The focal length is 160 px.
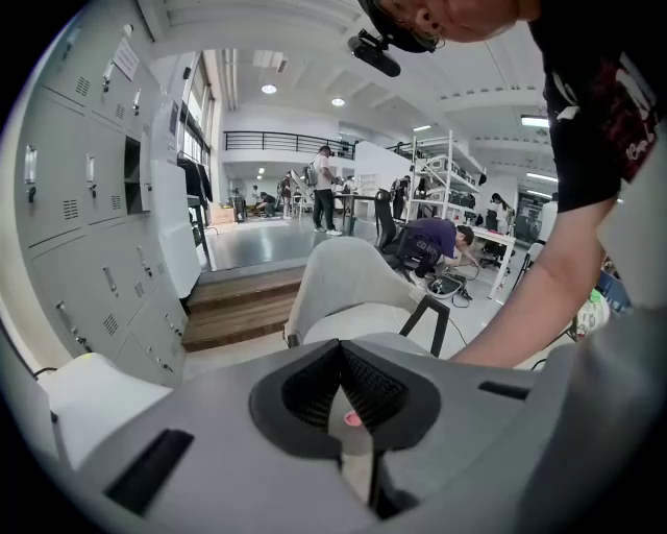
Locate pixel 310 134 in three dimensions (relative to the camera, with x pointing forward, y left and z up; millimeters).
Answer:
(4726, 927, 4770)

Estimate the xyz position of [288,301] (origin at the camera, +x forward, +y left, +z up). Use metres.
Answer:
(1.294, 0.404, -0.317)

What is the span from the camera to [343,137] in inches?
193.84

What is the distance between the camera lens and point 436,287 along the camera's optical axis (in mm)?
1663

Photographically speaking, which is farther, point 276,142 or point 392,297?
point 276,142

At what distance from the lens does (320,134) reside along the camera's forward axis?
4799 mm

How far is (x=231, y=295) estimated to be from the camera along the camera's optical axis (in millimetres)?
1157

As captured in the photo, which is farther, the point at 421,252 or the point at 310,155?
the point at 310,155

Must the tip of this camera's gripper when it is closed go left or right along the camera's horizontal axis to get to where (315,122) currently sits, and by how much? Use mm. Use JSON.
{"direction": "left", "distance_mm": 741}

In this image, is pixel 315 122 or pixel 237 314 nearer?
pixel 237 314

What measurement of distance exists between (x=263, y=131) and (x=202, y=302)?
6049 mm

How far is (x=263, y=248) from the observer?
2187 mm

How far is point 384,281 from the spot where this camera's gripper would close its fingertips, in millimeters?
522

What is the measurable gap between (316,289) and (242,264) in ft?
4.933

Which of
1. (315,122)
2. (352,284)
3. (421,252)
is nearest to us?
(352,284)

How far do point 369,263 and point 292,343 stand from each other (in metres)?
0.391

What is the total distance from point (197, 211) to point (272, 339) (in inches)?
86.13

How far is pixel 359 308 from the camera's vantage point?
1.495 metres

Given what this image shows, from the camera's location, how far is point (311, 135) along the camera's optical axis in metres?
4.761

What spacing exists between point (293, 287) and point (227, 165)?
19.117 ft

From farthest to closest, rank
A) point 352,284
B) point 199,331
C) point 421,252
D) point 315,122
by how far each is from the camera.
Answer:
1. point 315,122
2. point 421,252
3. point 199,331
4. point 352,284

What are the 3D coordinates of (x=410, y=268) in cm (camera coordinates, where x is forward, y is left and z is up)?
(198.0, -99.2, -5.0)

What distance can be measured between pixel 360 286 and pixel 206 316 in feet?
4.035

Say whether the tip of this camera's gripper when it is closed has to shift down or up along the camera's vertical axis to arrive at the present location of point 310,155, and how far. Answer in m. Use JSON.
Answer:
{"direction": "up", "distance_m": 4.210}

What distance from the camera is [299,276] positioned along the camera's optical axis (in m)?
1.527

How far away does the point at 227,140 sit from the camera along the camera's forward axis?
3.944 metres

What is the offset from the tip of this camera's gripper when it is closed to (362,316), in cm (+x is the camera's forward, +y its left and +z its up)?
(127.6, -23.5, -41.9)
